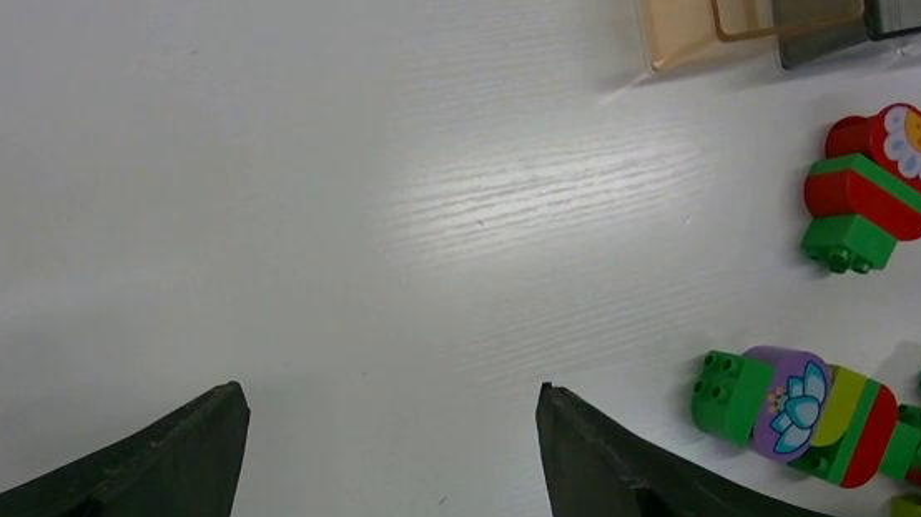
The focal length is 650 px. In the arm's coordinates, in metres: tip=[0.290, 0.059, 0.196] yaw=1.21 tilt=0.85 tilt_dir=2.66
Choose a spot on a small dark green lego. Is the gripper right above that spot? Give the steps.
Small dark green lego: pixel (732, 389)
Where the gripper would land: (351, 346)
Gap right in the image: about 0.203 m
Gap up in the image: about -0.025 m
Image right, in the arm's axes = (cos(yaw), sin(yaw)) = (cos(1.21), sin(1.21)) = (0.353, 0.936)
Image up, in the arm's axes = (-sin(yaw), cos(yaw)) = (-0.936, 0.353)
Move = gap right * image right + gap up * image up = 0.203 * (0.353, 0.936) + (-0.025) * (-0.936, 0.353) = (0.095, 0.181) m
New position = tip + move = (0.290, 0.059) + (0.095, 0.181) = (0.385, 0.240) m
Distance to move = sqrt(0.095^2 + 0.181^2) = 0.204 m
Lined up (within 0.02 m)? 0.204 >= 0.02, so no
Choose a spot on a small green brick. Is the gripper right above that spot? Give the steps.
Small green brick: pixel (847, 243)
Where the gripper would land: (351, 346)
Gap right in the image: about 0.269 m
Gap up in the image: about 0.054 m
Image right, in the arm's axes = (cos(yaw), sin(yaw)) = (cos(1.21), sin(1.21)) = (0.353, 0.936)
Image up, in the arm's axes = (-sin(yaw), cos(yaw)) = (-0.936, 0.353)
Move = gap right * image right + gap up * image up = 0.269 * (0.353, 0.936) + 0.054 * (-0.936, 0.353) = (0.044, 0.271) m
New position = tip + move = (0.290, 0.059) + (0.044, 0.271) = (0.334, 0.330) m
Distance to move = sqrt(0.044^2 + 0.271^2) = 0.275 m
Lined up (within 0.02 m)? 0.275 >= 0.02, so no
